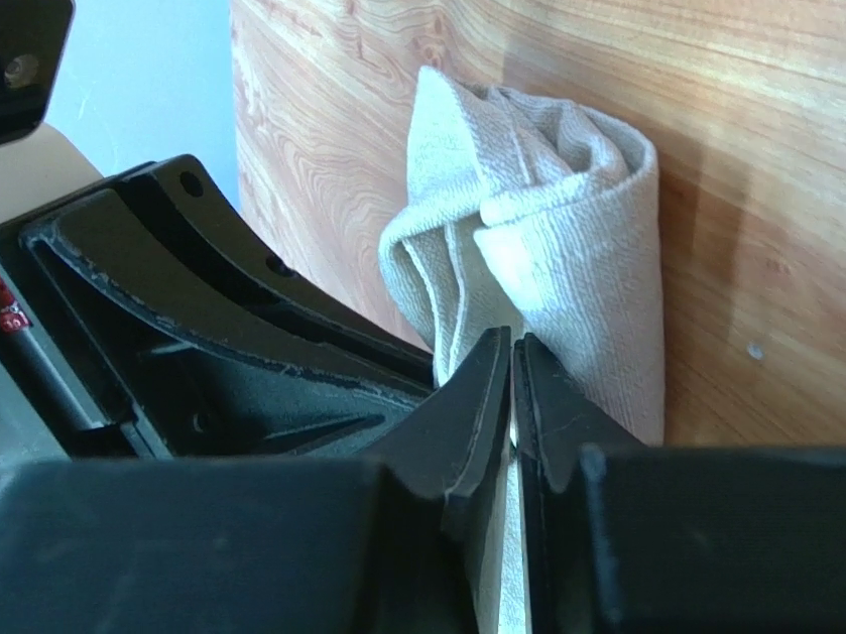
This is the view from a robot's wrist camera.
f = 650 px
> Tell me how far the end effector's fingertips are from the cloth seen at 520,252. Answer in a sentence.
The cloth seen at 520,252 sits 3.5 cm from the gripper's fingertips.
